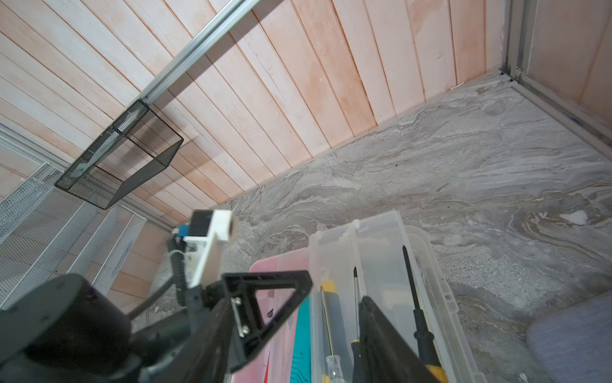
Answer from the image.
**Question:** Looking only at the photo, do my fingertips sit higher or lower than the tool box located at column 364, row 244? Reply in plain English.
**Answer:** The fingertips are lower in the photo.

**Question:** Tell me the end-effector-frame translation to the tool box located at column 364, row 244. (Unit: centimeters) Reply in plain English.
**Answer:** In gripper coordinates, the offset from the fingertips to the tool box located at column 364, row 244 is 9.8 cm right, 9.9 cm down and 15.6 cm forward.

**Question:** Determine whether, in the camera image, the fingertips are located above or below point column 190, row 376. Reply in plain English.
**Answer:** In the camera image, the fingertips are above point column 190, row 376.

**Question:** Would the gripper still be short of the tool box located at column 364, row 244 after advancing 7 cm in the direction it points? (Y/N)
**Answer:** Y.

